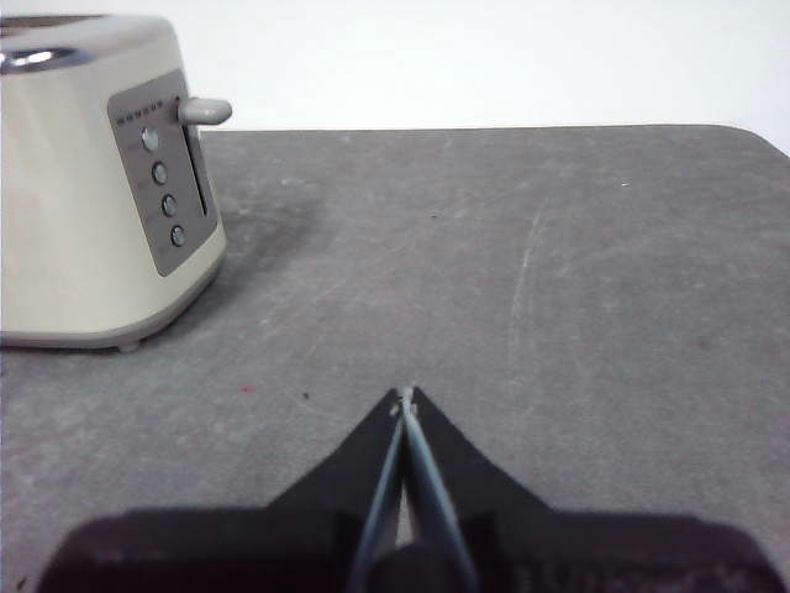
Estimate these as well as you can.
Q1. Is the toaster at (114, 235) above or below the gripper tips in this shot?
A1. Above

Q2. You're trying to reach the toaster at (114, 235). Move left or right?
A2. Left

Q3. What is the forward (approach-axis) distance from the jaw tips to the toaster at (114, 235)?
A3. Approximately 20.3 centimeters

